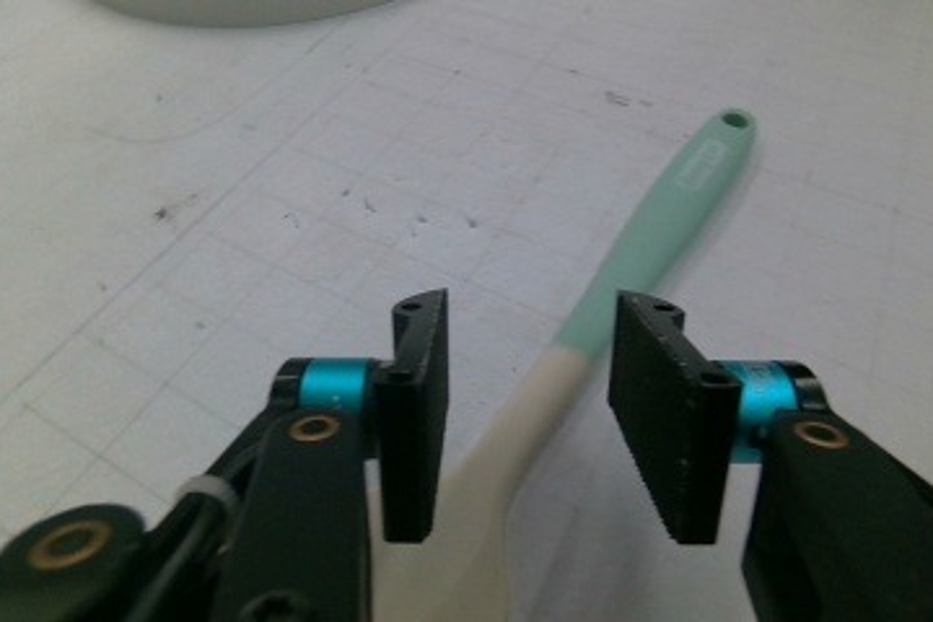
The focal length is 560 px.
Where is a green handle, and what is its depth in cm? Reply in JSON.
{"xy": [688, 190], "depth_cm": 15.8}
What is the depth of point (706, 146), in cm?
16.8
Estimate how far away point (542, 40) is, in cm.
20.8
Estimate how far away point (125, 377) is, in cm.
13.1
